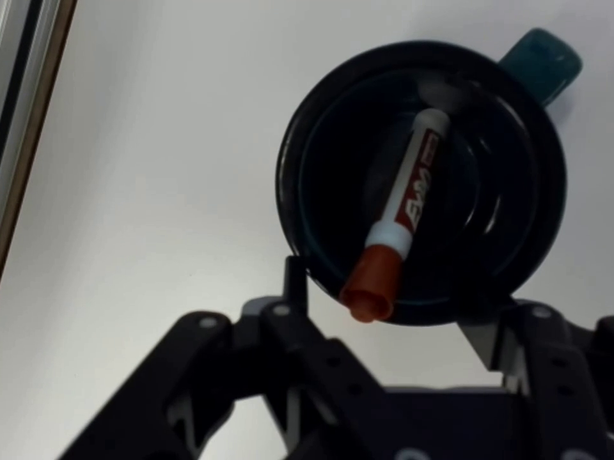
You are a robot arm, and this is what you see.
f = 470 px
3D distance between the spot at (53, 177) and the spot at (268, 52) ... 16.0 centimetres.
farther object (the spot at (455, 101) | the spot at (253, 250)) ... The spot at (253, 250).
the spot at (92, 119) z distance from camera ... 29.2 centimetres.
